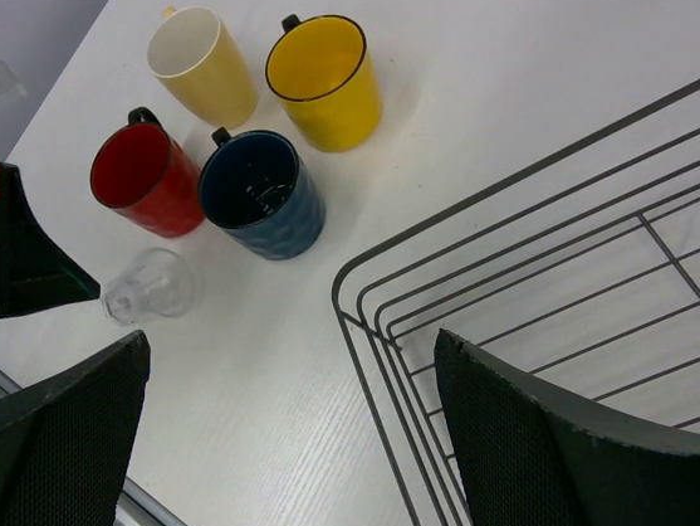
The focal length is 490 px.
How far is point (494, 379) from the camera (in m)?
0.102
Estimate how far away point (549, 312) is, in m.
0.348
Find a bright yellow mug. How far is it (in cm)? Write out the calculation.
Pixel: (321, 77)
Edge pixels: (306, 20), (340, 150)
Apparent span = sqrt((340 - 306)^2 + (150 - 20)^2) = 134 px
Actual span ≈ 11.5 cm
Distance from the camera = focal length * actual span / apparent span = 490 * 11.5 / 134 = 42.1 cm
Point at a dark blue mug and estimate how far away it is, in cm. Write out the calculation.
Pixel: (260, 196)
Edge pixels: (202, 175), (325, 211)
Apparent span = sqrt((325 - 202)^2 + (211 - 175)^2) = 128 px
Actual span ≈ 11.0 cm
Distance from the camera = focal length * actual span / apparent span = 490 * 11.0 / 128 = 42.1 cm
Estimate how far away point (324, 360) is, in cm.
40.6
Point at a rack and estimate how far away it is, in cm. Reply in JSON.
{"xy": [564, 267], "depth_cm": 35.7}
